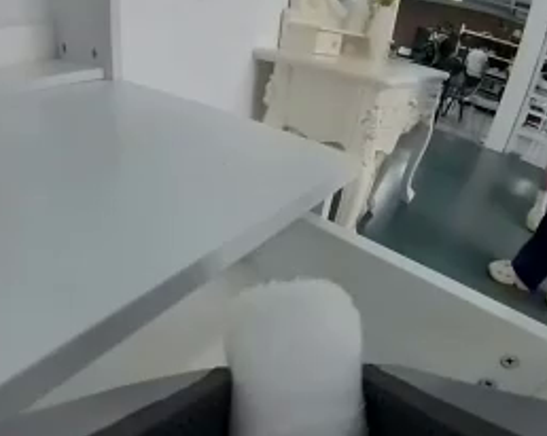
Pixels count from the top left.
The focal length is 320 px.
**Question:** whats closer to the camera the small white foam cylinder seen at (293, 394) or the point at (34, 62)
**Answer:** The closer one is the small white foam cylinder seen at (293, 394).

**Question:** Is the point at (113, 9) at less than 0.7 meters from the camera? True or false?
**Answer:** true

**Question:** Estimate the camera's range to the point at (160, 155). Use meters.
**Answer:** About 0.212 meters from the camera.

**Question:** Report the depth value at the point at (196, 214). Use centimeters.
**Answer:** Estimated at 15.8 centimeters.

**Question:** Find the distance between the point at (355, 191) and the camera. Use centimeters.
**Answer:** That's 94.2 centimeters.

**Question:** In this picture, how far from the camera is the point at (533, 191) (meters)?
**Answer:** 2.433 meters, roughly.

